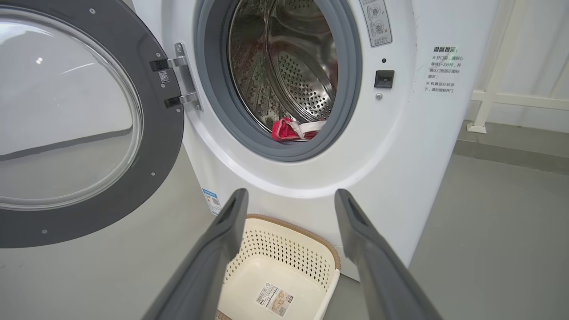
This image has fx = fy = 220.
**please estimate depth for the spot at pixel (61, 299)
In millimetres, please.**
approximately 574 mm

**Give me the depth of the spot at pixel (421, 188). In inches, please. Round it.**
approximately 12 in

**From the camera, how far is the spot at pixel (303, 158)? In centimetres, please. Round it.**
approximately 44 cm

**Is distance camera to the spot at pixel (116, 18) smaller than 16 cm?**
no

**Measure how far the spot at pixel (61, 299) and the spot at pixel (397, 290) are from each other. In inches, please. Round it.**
approximately 35 in

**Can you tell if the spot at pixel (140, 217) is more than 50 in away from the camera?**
no

